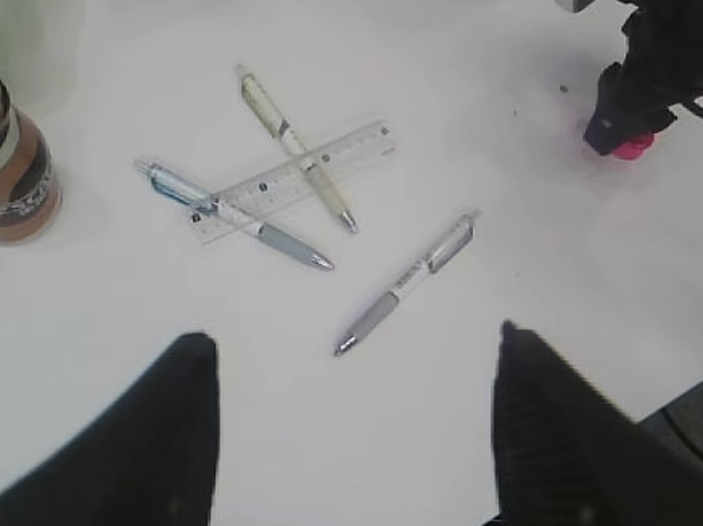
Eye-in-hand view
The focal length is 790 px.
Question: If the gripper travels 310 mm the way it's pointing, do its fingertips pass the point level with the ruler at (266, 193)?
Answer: no

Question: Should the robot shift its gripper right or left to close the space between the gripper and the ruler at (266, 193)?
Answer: left

